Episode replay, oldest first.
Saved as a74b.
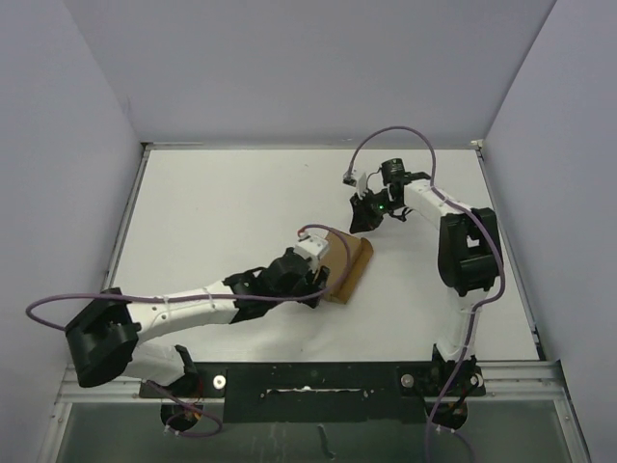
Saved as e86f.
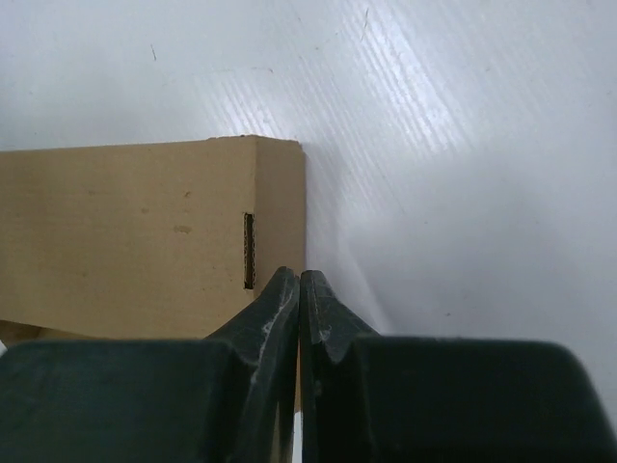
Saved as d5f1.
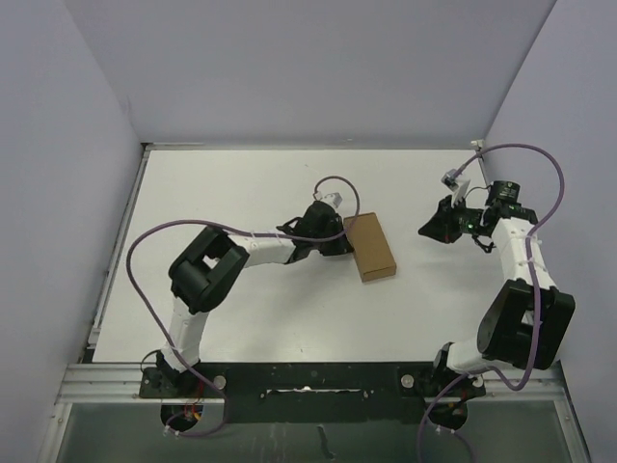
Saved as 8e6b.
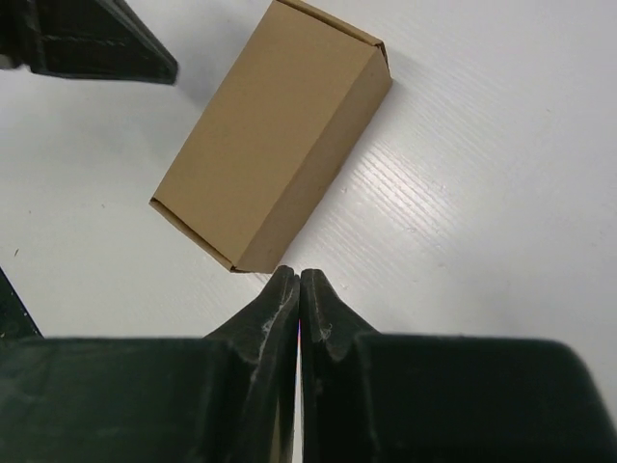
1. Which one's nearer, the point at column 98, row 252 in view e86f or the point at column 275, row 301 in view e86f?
point at column 275, row 301 in view e86f
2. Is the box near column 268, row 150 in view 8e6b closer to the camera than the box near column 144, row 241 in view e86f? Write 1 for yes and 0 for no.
0
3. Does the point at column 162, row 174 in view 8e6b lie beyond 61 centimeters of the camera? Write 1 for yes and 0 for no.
0
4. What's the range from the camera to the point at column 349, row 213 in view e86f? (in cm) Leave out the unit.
19.4
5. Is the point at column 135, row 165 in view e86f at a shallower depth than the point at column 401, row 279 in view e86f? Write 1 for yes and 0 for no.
1
